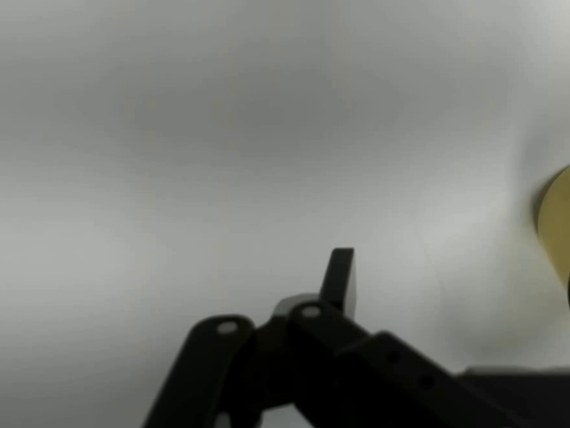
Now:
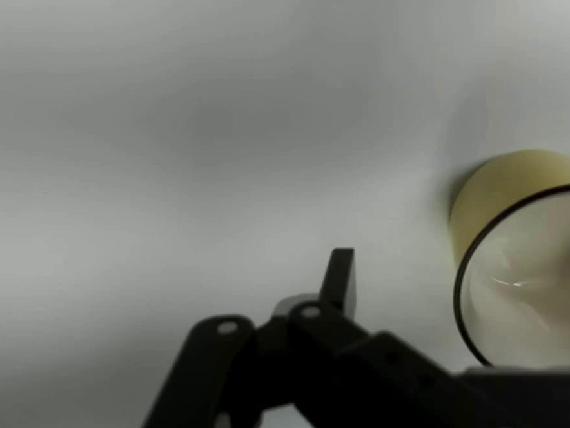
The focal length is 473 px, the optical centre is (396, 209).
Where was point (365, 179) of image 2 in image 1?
[458, 206]
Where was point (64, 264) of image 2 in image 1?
hidden
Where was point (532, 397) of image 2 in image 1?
on the gripper
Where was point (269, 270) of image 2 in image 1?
[392, 296]
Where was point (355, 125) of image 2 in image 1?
[442, 165]
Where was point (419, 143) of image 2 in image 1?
[499, 167]
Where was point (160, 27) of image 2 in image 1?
[273, 126]
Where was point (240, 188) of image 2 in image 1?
[357, 236]
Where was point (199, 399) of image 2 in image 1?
on the gripper
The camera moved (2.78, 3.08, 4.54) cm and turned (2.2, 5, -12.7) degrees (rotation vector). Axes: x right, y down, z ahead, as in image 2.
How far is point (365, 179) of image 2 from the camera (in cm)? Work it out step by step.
Same point in image 1: (458, 206)
Lens distortion: small
Corrected for the turn = (458, 206) rotated by (-2.2, -5, 12.7) degrees = (414, 233)
Disparity in y = 233 - 179 = 54 px
Pixels from centre = 233 - 209 = 24 px
Depth = (focal length * move down - pixels from centre * move ahead) / disparity = (473 * 3.08 - 24 * 4.54) / 54 = (1456.84 - 108.96) / 54 = 1347.88 / 54 = 25.0 cm
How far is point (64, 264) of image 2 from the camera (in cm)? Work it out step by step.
Same point in image 1: hidden, so can't triangulate
Estimated depth: about 27.2 cm
